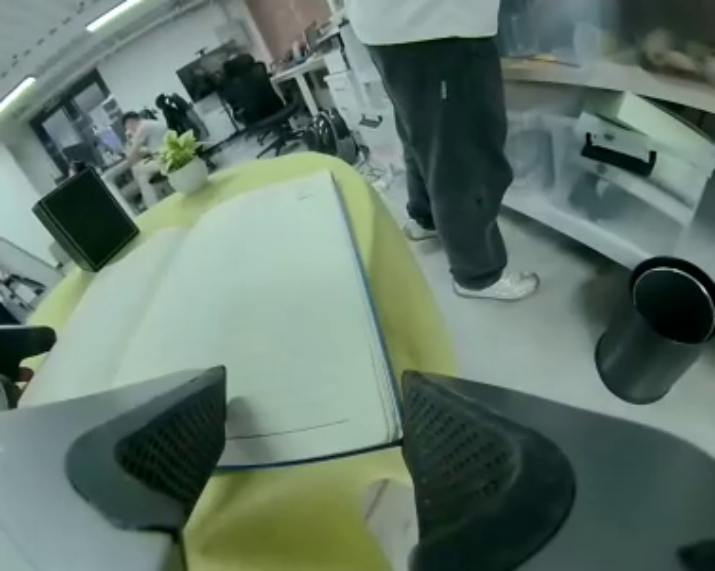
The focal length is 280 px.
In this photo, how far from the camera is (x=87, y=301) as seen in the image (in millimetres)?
188

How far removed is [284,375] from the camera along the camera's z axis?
0.348 feet

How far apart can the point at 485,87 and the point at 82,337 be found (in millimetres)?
652

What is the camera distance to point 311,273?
127mm

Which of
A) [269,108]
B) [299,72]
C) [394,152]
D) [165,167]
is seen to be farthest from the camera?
[269,108]

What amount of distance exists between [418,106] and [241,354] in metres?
0.557

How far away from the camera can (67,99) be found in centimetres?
275.5

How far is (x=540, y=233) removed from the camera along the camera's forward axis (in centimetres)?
95.8

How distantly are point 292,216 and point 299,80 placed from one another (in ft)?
8.387

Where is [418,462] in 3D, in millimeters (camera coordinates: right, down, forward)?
(20, 56, 86)

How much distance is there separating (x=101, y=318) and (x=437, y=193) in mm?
639

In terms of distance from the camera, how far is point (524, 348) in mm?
747

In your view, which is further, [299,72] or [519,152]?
[299,72]

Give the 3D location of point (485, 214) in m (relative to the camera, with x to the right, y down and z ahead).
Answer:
(0.305, -0.159, 0.649)

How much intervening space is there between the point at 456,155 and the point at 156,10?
549.1cm

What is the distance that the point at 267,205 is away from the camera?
0.548 ft

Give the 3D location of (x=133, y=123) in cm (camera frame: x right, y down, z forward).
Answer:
(-246.4, -173.6, 226.4)

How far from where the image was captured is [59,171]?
3262 millimetres

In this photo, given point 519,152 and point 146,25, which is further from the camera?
point 146,25

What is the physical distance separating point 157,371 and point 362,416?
92mm

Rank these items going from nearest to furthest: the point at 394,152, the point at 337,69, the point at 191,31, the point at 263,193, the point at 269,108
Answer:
the point at 263,193
the point at 394,152
the point at 337,69
the point at 269,108
the point at 191,31

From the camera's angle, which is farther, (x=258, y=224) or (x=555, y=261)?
(x=555, y=261)

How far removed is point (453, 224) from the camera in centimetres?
67.8
